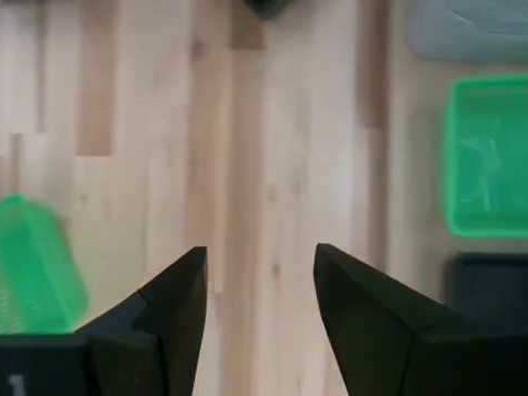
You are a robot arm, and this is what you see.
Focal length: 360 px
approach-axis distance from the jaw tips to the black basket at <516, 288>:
153 mm
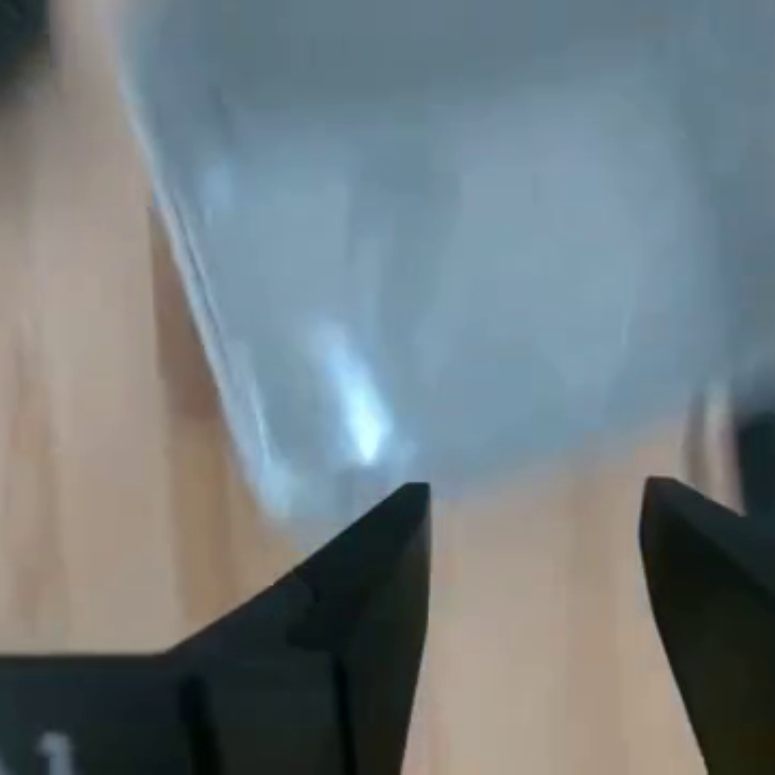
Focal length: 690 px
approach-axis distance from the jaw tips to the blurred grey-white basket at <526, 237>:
238 mm
